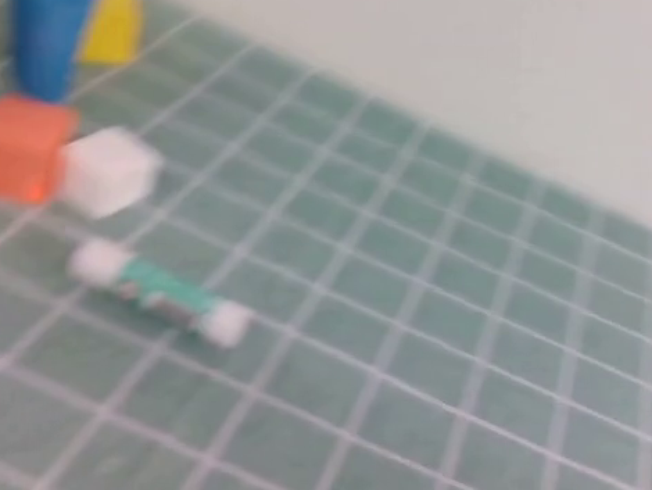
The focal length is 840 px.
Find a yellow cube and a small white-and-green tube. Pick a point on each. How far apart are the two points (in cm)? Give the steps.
Yellow cube: at (114, 31), depth: about 50.9 cm
Small white-and-green tube: at (101, 264), depth: about 36.8 cm
Offset across the image: about 13.4 cm
Depth offset = 50.9 - 36.8 = 14.1 cm
Total distance = sqrt(offset across the image^2 + depth offset^2) = sqrt(13.4^2 + 14.1^2) = 19.5 cm
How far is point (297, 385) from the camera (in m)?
0.369
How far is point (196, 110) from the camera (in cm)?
50.2
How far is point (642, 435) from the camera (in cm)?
41.8
